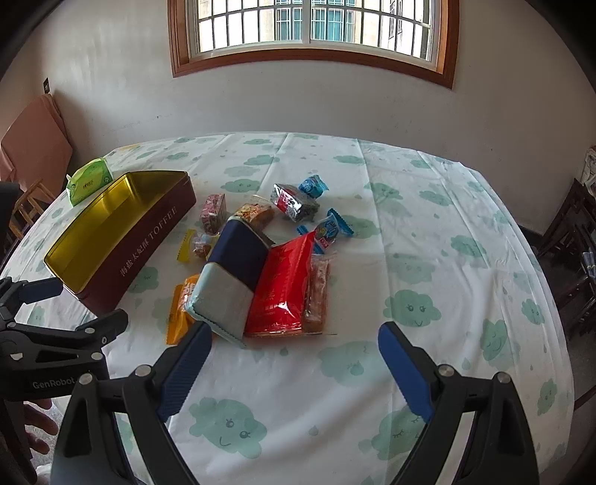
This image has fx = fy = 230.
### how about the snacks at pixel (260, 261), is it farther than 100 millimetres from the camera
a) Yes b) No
a)

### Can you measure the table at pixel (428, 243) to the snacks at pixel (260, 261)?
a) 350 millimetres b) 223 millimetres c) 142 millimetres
b)

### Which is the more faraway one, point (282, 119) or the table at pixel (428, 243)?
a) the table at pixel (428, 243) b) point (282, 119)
b)

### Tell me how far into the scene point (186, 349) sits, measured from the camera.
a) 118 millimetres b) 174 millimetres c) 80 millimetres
c)

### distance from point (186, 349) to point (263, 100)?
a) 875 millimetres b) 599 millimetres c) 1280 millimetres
c)

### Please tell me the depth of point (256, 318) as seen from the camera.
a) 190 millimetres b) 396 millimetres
a)

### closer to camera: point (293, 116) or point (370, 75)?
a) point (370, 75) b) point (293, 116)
a)

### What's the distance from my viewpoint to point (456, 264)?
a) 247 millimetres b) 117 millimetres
a)

